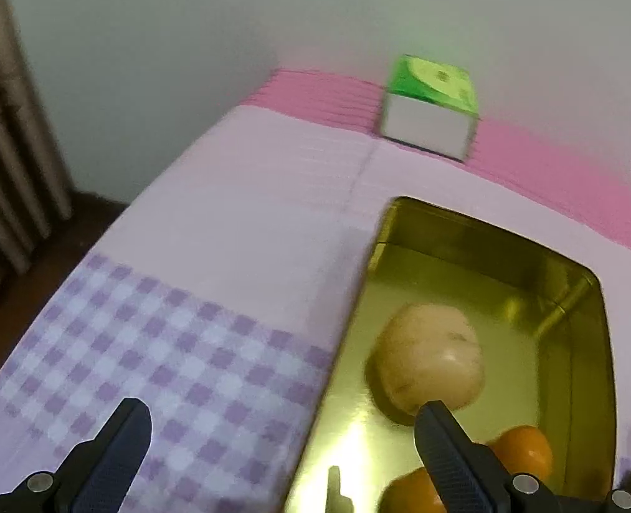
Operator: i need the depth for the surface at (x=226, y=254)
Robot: roughly 10.8in
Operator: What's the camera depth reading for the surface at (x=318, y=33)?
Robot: roughly 18.2in
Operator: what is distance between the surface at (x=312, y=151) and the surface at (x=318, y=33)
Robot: roughly 8.8in
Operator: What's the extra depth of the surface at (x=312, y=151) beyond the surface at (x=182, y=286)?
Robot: roughly 4.5in
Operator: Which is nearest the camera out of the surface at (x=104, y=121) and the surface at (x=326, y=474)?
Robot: the surface at (x=326, y=474)
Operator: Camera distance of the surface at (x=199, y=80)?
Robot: roughly 22.8in
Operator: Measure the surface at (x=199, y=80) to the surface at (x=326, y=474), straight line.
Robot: roughly 23.9in
